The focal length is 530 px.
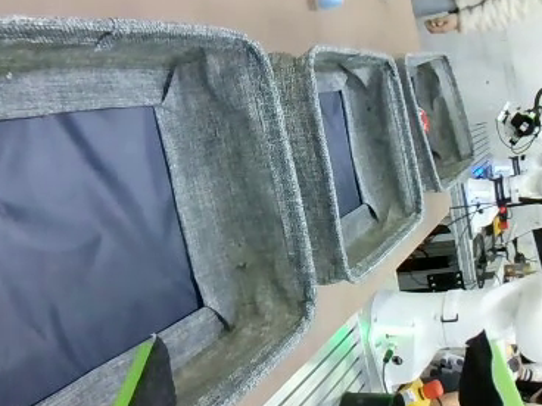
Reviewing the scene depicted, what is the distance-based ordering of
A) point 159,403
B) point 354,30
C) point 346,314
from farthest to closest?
1. point 354,30
2. point 346,314
3. point 159,403

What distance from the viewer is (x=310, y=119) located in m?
0.445

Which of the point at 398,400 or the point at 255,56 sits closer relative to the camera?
the point at 255,56

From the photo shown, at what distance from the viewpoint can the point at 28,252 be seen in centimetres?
28.7

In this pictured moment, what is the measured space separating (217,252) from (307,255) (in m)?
0.074

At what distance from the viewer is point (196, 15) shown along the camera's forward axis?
456 millimetres

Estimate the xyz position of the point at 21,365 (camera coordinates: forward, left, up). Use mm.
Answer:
(271, 142, -91)

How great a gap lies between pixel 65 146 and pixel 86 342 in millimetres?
123

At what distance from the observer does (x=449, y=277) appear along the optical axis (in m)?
2.103

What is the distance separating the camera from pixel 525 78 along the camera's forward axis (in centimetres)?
319.7

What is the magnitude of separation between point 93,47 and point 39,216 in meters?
0.103

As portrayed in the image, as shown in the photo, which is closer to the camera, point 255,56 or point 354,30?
point 255,56

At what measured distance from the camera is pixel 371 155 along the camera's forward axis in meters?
0.707

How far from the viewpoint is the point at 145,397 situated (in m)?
0.114

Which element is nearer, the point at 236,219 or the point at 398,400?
the point at 236,219

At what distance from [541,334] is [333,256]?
1.799 feet

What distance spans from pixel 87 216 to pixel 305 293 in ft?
0.558

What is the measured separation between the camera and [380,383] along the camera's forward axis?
99.9cm

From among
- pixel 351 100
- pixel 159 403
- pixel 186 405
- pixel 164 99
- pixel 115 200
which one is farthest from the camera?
pixel 351 100

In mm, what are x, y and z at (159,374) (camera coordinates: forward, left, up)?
(125, 28, -42)

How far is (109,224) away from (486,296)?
808mm

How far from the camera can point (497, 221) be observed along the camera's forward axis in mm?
2225

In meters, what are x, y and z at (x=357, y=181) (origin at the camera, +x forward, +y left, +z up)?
(0.694, -0.113, 0.028)
